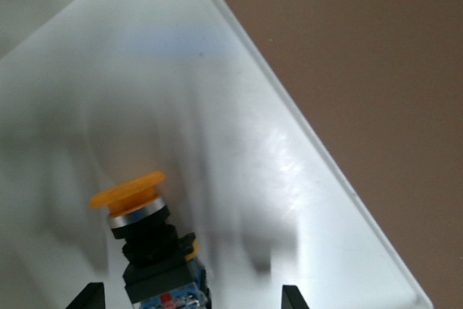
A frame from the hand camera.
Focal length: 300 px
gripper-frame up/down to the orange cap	5.5 cm up
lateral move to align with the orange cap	3.1 cm left
